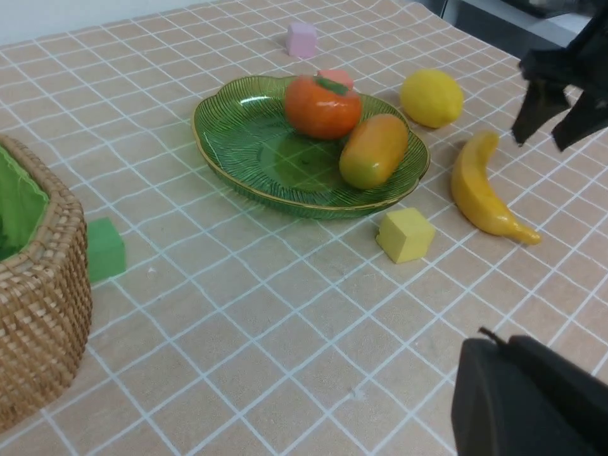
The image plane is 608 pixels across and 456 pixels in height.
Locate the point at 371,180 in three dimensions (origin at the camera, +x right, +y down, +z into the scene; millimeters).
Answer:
(66, -47, 566)

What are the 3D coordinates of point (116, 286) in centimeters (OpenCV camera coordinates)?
(-15.1, 4.7, 45.6)

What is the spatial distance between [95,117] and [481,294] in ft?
1.448

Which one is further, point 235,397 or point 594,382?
point 235,397

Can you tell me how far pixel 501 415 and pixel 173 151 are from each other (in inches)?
21.82

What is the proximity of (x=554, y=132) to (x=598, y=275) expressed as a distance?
0.147m

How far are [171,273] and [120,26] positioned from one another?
0.472m

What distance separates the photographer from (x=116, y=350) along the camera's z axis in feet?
1.353

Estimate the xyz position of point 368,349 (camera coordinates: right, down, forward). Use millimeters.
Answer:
(51, 97, 455)

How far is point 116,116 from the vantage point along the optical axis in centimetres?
63.3

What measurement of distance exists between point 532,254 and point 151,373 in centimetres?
38.6

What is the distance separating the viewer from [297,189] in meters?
0.591

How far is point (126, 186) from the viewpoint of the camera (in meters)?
0.549

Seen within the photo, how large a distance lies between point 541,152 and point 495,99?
0.422ft

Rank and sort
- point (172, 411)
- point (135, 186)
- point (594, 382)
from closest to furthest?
point (594, 382)
point (172, 411)
point (135, 186)

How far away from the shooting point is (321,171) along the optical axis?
0.621m

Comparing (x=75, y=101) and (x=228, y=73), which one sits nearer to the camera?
(x=75, y=101)

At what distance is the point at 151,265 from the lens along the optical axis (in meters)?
0.480

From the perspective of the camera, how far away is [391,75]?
0.827 m

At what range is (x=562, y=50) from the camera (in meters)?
0.523

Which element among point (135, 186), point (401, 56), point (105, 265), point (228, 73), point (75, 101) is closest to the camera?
point (105, 265)

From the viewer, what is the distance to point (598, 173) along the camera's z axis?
716 mm

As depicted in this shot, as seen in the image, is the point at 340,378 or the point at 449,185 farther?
the point at 449,185
